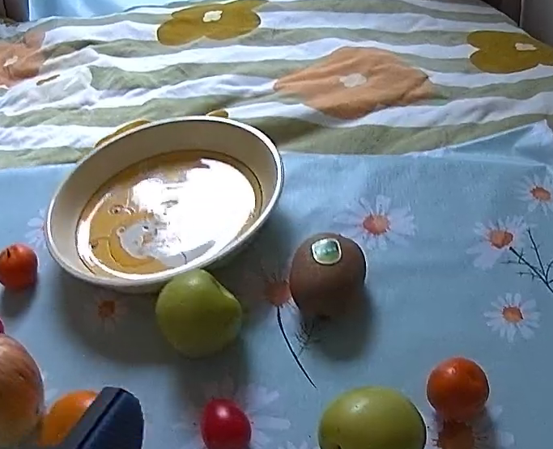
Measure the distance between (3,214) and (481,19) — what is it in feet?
3.798

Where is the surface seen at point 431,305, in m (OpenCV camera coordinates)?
(0.105, 0.055, 0.324)

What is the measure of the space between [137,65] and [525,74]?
820mm

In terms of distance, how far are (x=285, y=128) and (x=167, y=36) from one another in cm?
53.3

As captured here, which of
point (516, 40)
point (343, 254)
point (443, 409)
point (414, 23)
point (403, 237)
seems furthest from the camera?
point (414, 23)

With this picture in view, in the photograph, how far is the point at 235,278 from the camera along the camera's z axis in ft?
1.187

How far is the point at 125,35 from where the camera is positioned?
3.790ft

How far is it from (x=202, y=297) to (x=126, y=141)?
22.7 centimetres

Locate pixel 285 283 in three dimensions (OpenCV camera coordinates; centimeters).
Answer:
(0.6, 4.2, 35.3)

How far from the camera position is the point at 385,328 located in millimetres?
316

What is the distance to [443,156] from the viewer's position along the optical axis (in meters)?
0.443

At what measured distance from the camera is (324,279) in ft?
1.017

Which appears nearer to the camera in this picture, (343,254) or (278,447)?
(278,447)

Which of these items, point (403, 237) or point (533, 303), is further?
point (403, 237)

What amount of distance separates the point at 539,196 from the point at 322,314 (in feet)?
0.754

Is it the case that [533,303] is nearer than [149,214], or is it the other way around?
[533,303]

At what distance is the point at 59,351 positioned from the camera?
1.083ft

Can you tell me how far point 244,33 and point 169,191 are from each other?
77.3cm

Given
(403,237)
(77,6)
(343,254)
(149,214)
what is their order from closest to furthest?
(343,254) → (403,237) → (149,214) → (77,6)

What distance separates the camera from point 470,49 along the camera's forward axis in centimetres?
98.4

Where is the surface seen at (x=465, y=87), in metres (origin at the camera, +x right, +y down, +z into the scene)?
(0.343, -0.260, 0.856)

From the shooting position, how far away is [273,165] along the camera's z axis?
0.397 meters

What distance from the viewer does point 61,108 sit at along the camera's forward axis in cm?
97.8
